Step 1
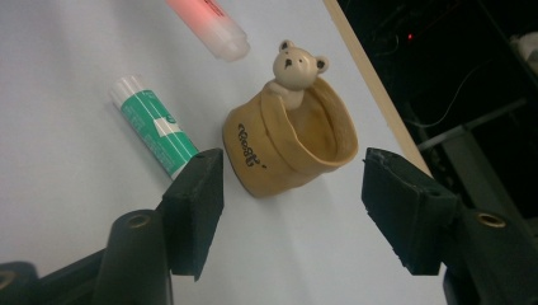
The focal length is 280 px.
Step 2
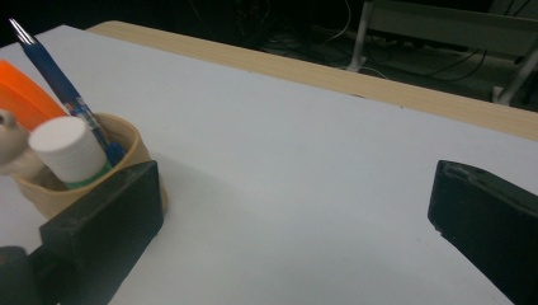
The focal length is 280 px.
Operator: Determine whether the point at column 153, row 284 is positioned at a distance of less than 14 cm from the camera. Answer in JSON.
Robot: {"estimate": false}
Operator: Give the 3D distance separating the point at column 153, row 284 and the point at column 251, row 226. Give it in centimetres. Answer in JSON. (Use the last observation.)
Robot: {"estimate_cm": 7.8}
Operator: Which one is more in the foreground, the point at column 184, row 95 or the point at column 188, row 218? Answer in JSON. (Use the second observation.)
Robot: {"estimate": "point at column 188, row 218"}
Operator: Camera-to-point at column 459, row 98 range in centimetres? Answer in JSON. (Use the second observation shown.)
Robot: {"estimate_cm": 36.5}
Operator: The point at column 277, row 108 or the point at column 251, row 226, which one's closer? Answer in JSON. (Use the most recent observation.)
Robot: {"estimate": "point at column 251, row 226"}
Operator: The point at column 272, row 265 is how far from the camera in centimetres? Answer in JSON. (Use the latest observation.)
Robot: {"estimate_cm": 19.3}
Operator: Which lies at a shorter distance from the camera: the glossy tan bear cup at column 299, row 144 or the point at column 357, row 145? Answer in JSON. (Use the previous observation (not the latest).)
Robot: {"estimate": "glossy tan bear cup at column 299, row 144"}
